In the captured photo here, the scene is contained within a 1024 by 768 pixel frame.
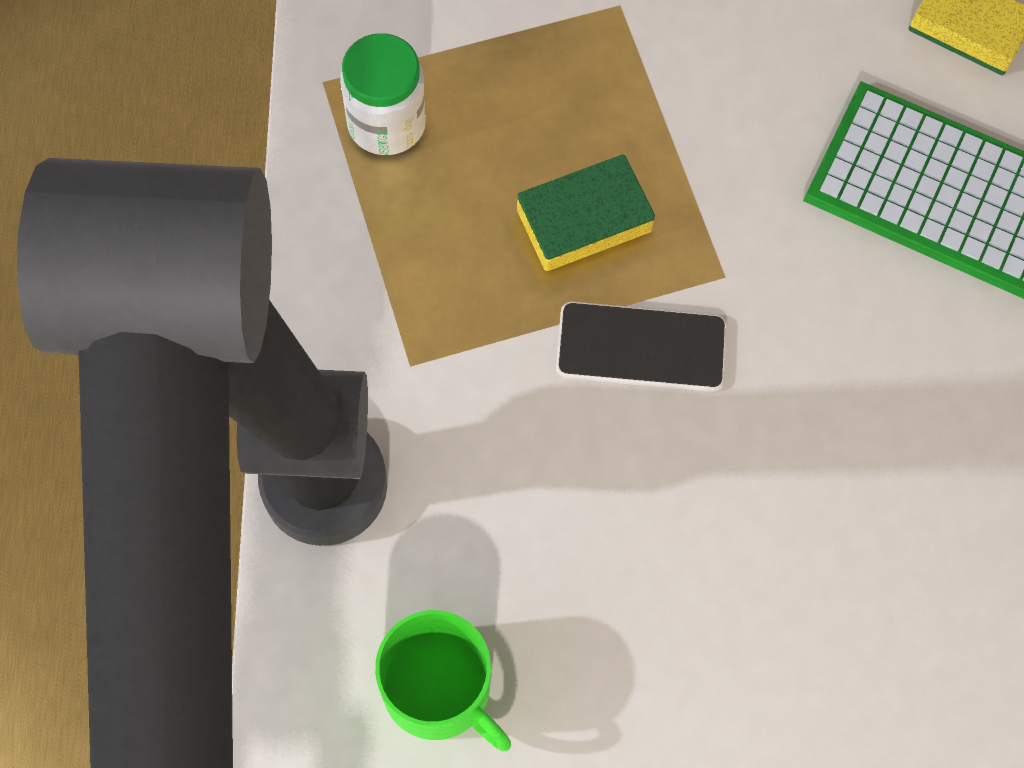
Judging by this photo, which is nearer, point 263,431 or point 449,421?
point 263,431

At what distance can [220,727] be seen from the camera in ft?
2.163

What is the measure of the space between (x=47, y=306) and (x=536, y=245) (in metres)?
0.790

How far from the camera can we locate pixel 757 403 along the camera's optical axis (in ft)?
4.378

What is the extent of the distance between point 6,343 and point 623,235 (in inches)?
42.84

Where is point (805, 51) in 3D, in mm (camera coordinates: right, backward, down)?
(270, -1452, -306)

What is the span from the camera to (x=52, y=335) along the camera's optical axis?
616mm

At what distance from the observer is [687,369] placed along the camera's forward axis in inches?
52.54

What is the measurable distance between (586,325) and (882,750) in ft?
1.382

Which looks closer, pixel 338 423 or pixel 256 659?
pixel 338 423

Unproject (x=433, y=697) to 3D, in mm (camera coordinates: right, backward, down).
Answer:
(-62, -1241, 247)

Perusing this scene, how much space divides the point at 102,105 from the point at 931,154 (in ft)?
4.240

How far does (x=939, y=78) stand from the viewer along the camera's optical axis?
4.743 ft

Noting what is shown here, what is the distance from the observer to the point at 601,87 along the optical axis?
1435 mm

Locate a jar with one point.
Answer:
(383, 94)

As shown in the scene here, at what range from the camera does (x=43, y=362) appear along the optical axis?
6.940 feet

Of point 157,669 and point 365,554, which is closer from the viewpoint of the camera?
point 157,669

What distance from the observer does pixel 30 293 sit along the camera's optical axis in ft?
1.974

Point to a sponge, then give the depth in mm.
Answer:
(585,212), 1358 mm
